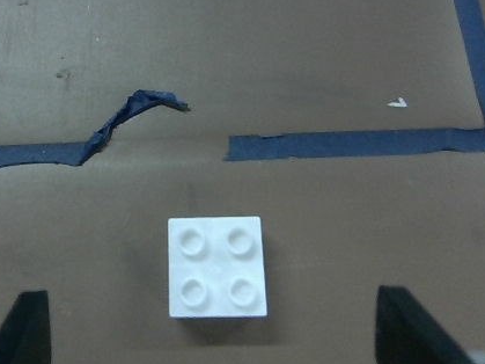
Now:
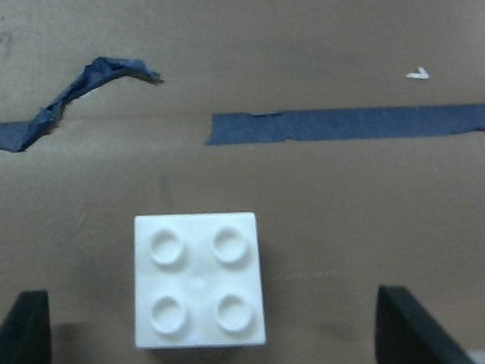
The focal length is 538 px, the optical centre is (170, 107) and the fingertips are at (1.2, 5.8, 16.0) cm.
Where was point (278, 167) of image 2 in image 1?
[281, 179]
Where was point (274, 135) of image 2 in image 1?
[279, 153]
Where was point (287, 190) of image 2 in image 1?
[288, 198]
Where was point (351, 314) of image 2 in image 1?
[338, 297]
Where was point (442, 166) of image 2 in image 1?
[415, 179]
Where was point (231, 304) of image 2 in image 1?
[241, 286]
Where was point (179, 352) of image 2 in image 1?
[203, 322]
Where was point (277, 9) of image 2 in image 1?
[283, 49]
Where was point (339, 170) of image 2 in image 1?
[331, 182]
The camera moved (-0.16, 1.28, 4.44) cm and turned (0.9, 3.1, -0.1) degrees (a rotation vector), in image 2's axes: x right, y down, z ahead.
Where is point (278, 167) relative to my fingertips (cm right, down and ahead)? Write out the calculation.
Match in image 1: (281, 179)
Lens distortion: small
With the camera's turn undone = (281, 179) rotated by (-0.9, -3.1, 0.1) degrees = (251, 187)
Parallax in x = 251 - 278 = -27 px
Pixels from centre = 251 - 170 = 81 px
Depth = (focal length * move right - pixels from centre * move ahead) / parallax = (538 * (-0.16) - 81 * 4.44) / (-27) = (-86.08 - 359.64) / (-27) = -445.72 / (-27) = 16.5 cm
Right of the camera = (x - centre x) * depth / focal length = (278 - 170) * 16.5 / 538 = 3.3 cm
Down from the camera = (y - centre y) * depth / focal length = (167 - 107) * 16.5 / 538 = 1.8 cm
Offset = (right, down, depth) - fingertips = (3.3, 1.8, 16.5) - (1.2, 5.8, 16.0) = (2.1, -4.0, 0.5) cm
Would the fingertips close on that exact spot? no
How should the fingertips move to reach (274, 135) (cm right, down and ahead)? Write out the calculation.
Match in image 1: (279, 153)
Lens distortion: small
With the camera's turn undone = (279, 153) rotated by (-0.9, -3.1, 0.1) degrees = (249, 161)
Parallax in y = 161 - 135 = 26 px
Pixels from centre = 161 - 107 = 54 px
Depth = (focal length * move down - pixels from centre * move ahead) / parallax = (538 * 1.28 - 54 * 4.44) / 26 = (688.64 - 239.76) / 26 = 448.88 / 26 = 17.3 cm
Right of the camera = (x - centre x) * depth / focal length = (274 - 170) * 17.3 / 538 = 3.3 cm
Down from the camera = (y - centre y) * depth / focal length = (135 - 107) * 17.3 / 538 = 0.9 cm
Offset = (right, down, depth) - fingertips = (3.3, 0.9, 17.3) - (1.2, 5.8, 16.0) = (2.1, -4.9, 1.3) cm
Would the fingertips close on that exact spot? no
